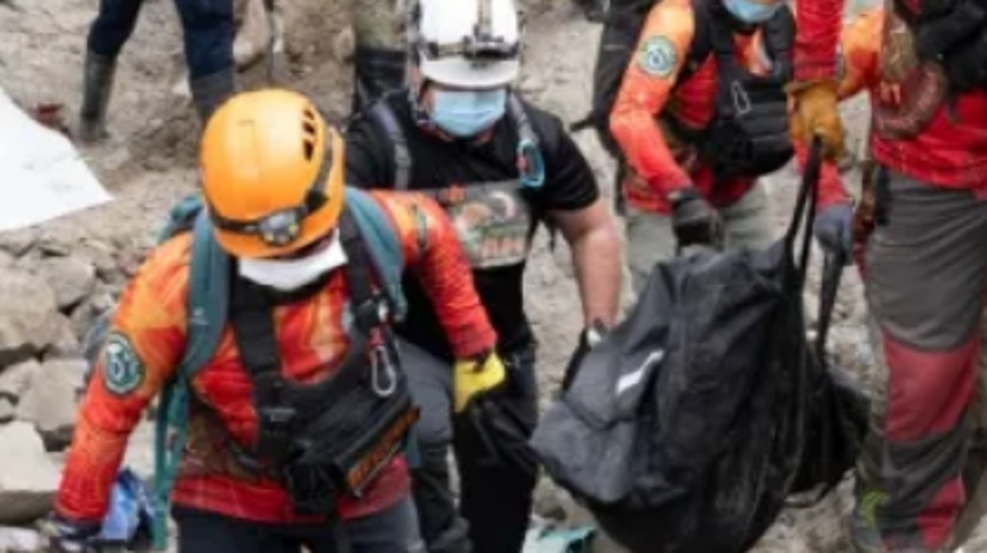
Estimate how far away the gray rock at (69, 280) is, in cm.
1055.5
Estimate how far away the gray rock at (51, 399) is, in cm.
961.7
